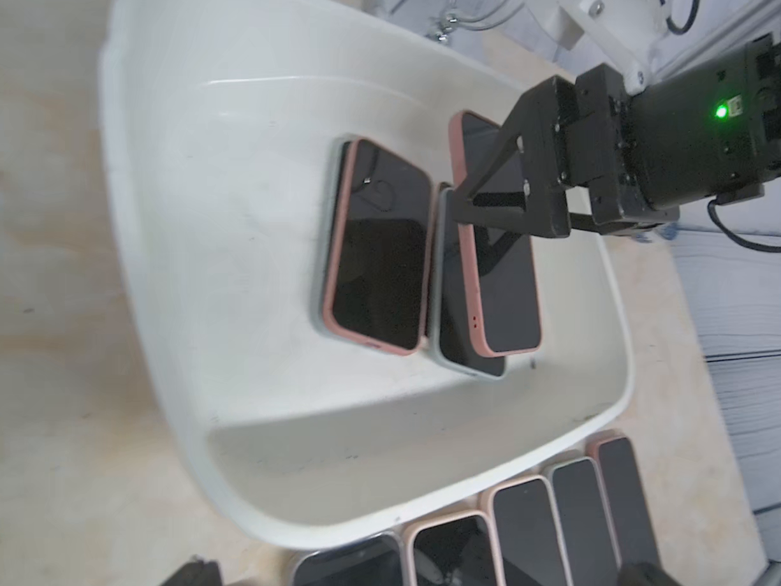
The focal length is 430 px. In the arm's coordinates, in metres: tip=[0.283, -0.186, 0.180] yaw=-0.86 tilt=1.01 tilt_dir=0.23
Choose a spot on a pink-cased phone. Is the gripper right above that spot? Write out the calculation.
Pink-cased phone: at (457, 118)
Spot straight below the gripper: (264, 545)
Gap right in the picture ~ 0.081 m
Gap up in the picture ~ 0.219 m
Picture right, in the arm's axes = (cos(yaw), sin(yaw)) = (cos(-0.86), sin(-0.86)) = (0.652, -0.758)
Picture up, in the arm's axes = (-sin(yaw), cos(yaw)) = (0.758, 0.652)
Move = gap right * picture right + gap up * picture up = 0.081 * (0.652, -0.758) + 0.219 * (0.758, 0.652) = (0.219, 0.081) m
New position = tip + move = (0.283, -0.186) + (0.219, 0.081) = (0.502, -0.105) m
Length of the move = sqrt(0.219**2 + 0.081**2) = 0.233 m
Lined up (within 0.02 m)? 0.233 >= 0.02, so no
